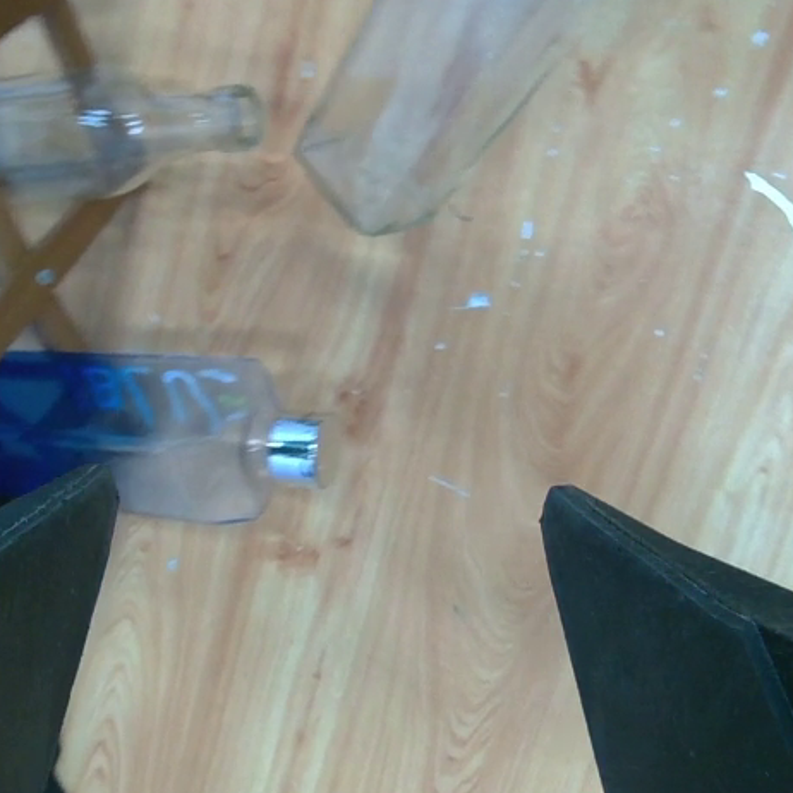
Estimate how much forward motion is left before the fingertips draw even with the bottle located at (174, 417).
4.9 inches
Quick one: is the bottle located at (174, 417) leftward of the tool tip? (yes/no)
yes
